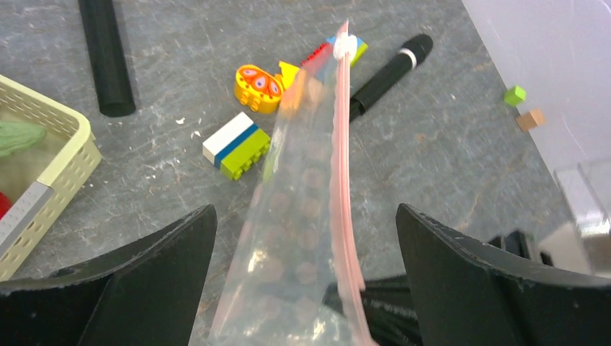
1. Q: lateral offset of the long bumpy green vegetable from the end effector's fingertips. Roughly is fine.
To be in line with the long bumpy green vegetable, the fingertips should slide 0.23 m to the left.
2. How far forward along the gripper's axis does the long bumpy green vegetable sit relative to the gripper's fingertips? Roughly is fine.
Along the gripper's pointing direction, the long bumpy green vegetable lies ahead of the fingertips by 0.10 m.
